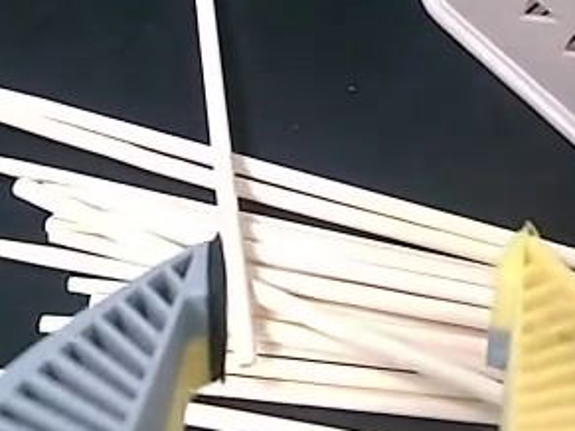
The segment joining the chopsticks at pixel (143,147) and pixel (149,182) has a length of 11 mm.
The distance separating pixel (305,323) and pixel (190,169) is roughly 55 mm.
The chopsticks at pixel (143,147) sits 264 mm from the camera.
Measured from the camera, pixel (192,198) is 260 mm away.
